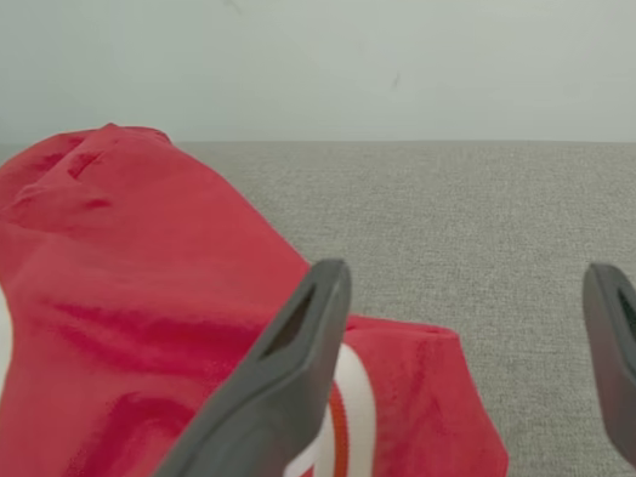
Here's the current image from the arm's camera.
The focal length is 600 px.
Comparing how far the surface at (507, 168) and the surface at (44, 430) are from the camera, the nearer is the surface at (44, 430).
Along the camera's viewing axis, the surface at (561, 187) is 33cm out.
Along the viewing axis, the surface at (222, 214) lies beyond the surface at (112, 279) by 8cm.
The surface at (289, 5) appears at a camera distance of 60cm.
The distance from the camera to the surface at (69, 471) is 16cm.
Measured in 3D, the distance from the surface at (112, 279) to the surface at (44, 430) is 7cm.
